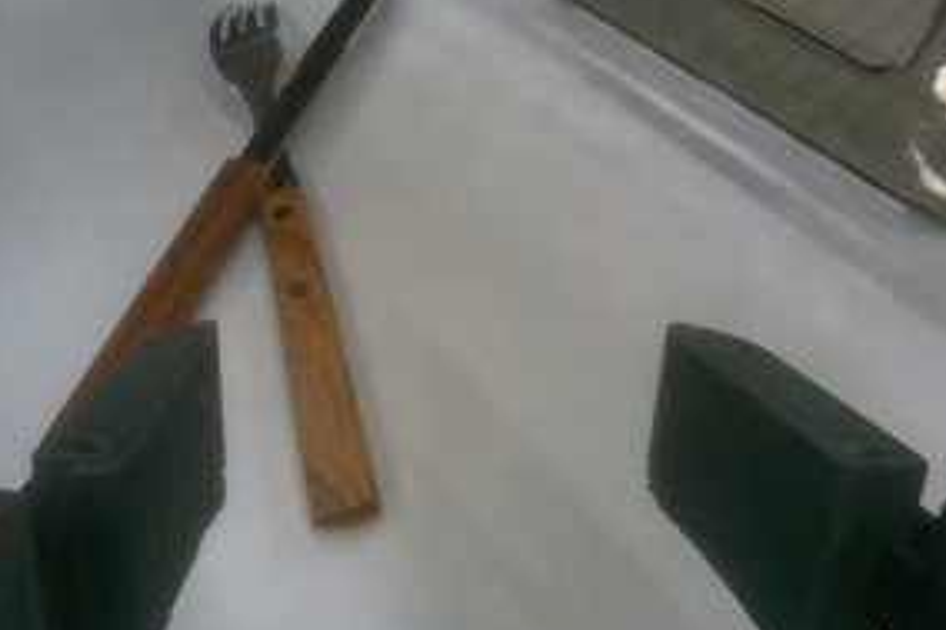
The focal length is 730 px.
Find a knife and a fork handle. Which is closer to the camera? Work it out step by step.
Knife: at (164, 305), depth ≈ 19.1 cm
Fork handle: at (341, 481), depth ≈ 16.4 cm
Depths: 16.4 < 19.1
Closer: fork handle
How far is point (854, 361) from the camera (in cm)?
17.4
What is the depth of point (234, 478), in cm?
17.8
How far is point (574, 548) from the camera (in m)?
0.160
